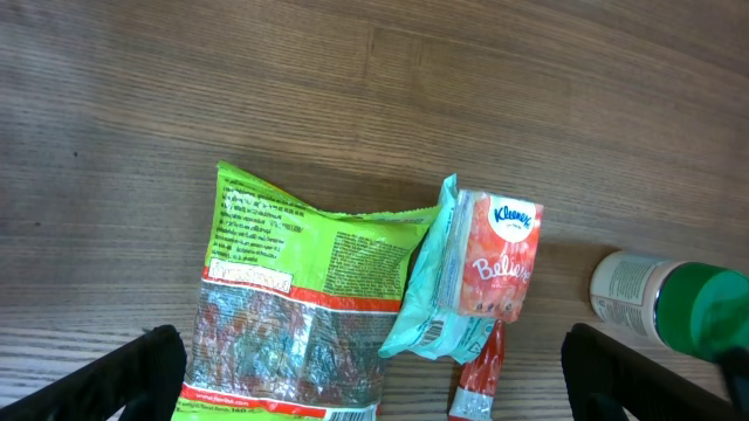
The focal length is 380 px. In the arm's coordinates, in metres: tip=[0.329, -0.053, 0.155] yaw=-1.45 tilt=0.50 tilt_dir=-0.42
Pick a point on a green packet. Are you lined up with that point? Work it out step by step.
Green packet: pixel (306, 267)
Spot straight below the gripper: (312, 258)
Error right in the picture ≈ -0.004 m
Error up in the picture ≈ -0.006 m
Picture right, in the arm's axes = (cos(yaw), sin(yaw)) = (cos(-1.45), sin(-1.45)) = (0.121, -0.993)
Picture up, in the arm's axes = (-sin(yaw), cos(yaw)) = (0.993, 0.121)
Move = error right × picture right + error up × picture up = -0.004 × (0.121, -0.993) + (-0.006) × (0.993, 0.121) = (-0.006, 0.003) m
New position = tip + move = (0.329, -0.053) + (-0.006, 0.003) = (0.323, -0.050) m
Distance to move = √((-0.006)² + 0.003²) = 0.007 m
Lined up (within 0.02 m)? 0.007 < 0.02, so yes
